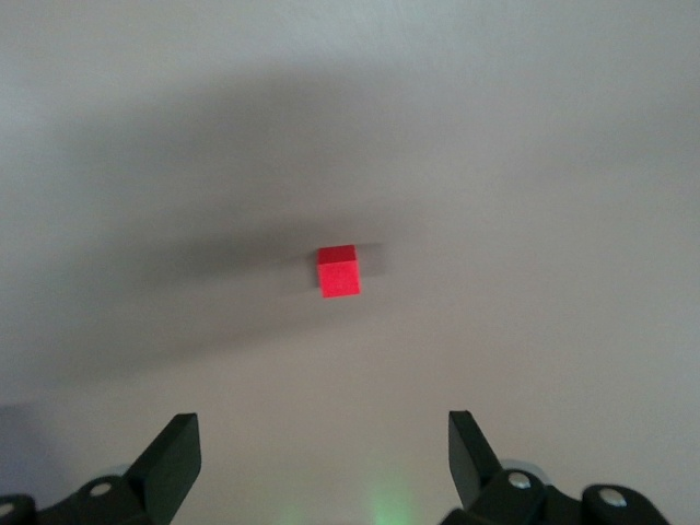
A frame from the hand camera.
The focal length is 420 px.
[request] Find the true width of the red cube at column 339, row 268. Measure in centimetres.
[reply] 3.5 centimetres
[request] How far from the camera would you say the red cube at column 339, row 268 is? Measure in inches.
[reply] 14.9 inches
